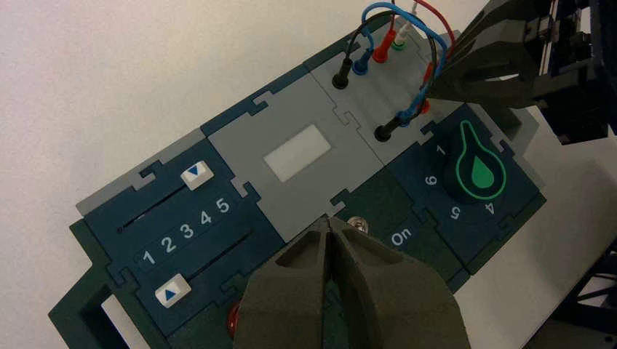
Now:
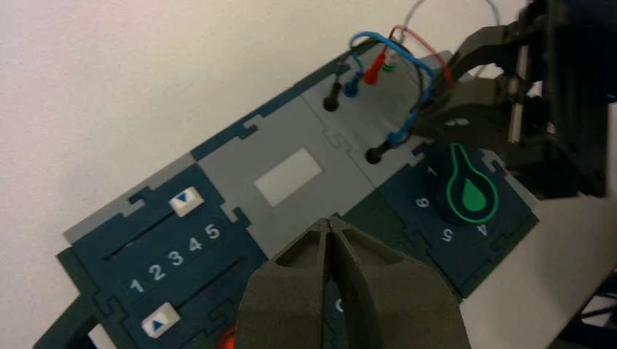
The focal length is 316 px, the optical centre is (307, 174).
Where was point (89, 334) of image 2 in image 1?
[102, 305]
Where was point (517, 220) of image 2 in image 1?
[524, 199]
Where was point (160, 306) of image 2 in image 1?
[172, 277]
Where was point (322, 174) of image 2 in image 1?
[332, 151]
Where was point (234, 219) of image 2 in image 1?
[244, 193]
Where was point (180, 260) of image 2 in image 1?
[191, 233]
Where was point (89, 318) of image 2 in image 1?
[102, 288]
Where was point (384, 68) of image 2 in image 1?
[394, 47]
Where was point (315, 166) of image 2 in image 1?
[324, 143]
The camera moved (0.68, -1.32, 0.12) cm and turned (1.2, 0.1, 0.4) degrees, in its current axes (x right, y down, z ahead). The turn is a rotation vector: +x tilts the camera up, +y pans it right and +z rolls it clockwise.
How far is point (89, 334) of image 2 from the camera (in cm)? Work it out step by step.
Same point in image 1: (102, 305)
Lens distortion: small
With the camera's turn undone = (102, 305) rotated by (-1.2, -0.1, -0.4) degrees = (100, 314)
Shift in y = 314 - 334 = -20 px
Pixels from centre = 314 - 174 = 140 px
Depth = (focal length * move down - pixels from centre * move ahead) / shift = (316 * (-1.32) - 140 * 0.12) / (-20) = (-417.12 - 16.8) / (-20) = -433.92 / (-20) = 21.7 cm
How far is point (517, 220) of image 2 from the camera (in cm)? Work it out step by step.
Same point in image 1: (524, 199)
Lens distortion: small
With the camera's turn undone = (524, 199) rotated by (-1.2, -0.1, -0.4) degrees = (524, 204)
Shift in y = 204 - 220 = -16 px
Pixels from centre = 204 - 174 = 30 px
Depth = (focal length * move down - pixels from centre * move ahead) / shift = (316 * (-1.32) - 30 * 0.12) / (-16) = (-417.12 - 3.6) / (-16) = -420.72 / (-16) = 26.3 cm
